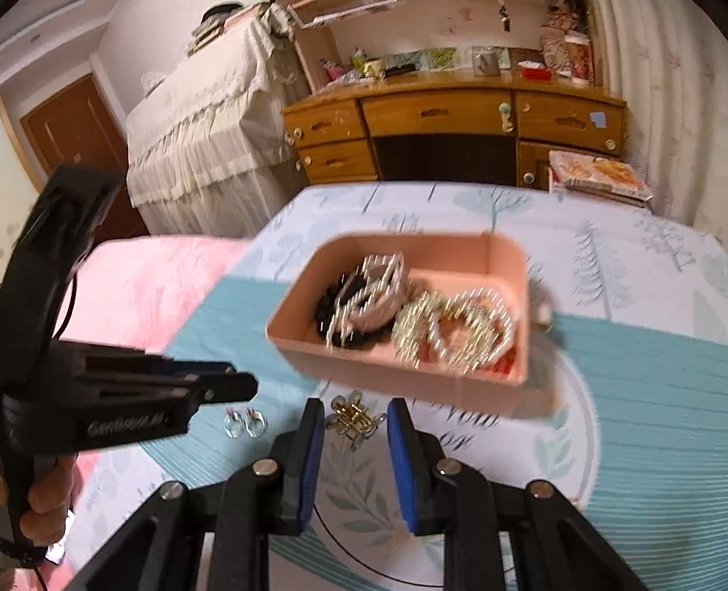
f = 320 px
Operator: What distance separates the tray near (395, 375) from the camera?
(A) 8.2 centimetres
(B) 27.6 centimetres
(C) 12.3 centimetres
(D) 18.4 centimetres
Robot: D
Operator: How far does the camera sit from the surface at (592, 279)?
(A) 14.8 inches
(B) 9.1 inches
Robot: B
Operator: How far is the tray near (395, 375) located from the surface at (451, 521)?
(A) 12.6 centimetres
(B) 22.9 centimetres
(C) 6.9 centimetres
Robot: A
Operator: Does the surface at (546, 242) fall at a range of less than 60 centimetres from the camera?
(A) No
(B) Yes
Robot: B
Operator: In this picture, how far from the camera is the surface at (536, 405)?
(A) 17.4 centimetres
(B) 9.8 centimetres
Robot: A
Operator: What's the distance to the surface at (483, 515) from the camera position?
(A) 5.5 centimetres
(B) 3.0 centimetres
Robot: A
